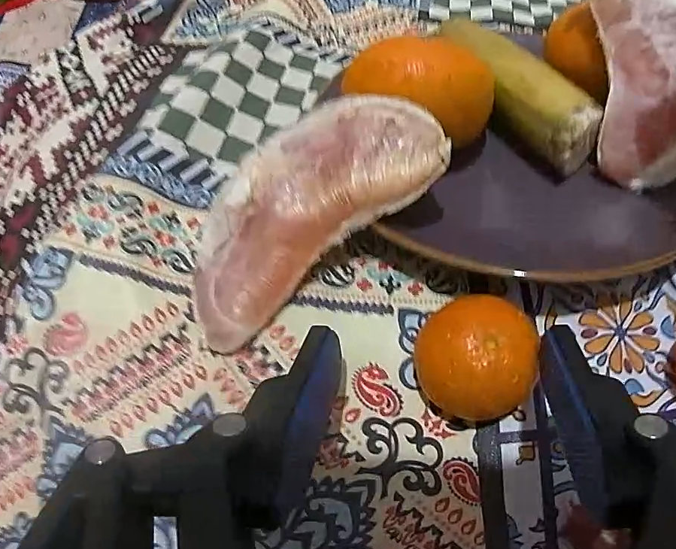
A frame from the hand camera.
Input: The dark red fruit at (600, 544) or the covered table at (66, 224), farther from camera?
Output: covered table
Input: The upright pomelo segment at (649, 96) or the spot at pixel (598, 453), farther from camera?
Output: upright pomelo segment at (649, 96)
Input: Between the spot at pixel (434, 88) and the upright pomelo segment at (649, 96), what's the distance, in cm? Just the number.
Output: 9.1
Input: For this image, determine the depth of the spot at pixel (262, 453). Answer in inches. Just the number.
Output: 3.3
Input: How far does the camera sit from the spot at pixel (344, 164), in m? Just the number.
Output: 0.144
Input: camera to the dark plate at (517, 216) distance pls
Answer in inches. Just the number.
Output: 6.5
